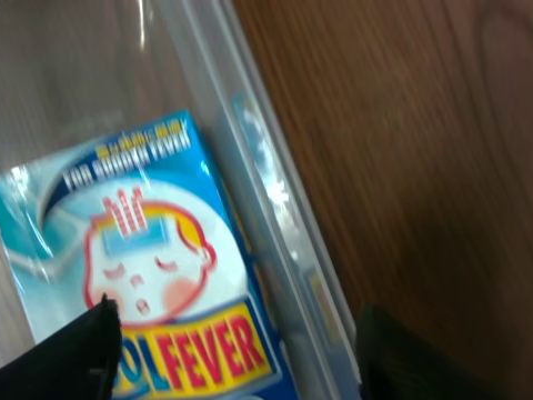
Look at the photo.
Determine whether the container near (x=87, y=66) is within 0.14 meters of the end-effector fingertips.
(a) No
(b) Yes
(a)
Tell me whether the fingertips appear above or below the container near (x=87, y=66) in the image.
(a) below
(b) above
(a)
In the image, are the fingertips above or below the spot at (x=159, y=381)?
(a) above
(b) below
(a)
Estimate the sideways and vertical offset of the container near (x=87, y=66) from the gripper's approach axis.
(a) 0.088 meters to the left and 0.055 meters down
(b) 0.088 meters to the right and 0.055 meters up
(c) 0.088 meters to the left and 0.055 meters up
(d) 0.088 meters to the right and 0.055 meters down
(c)
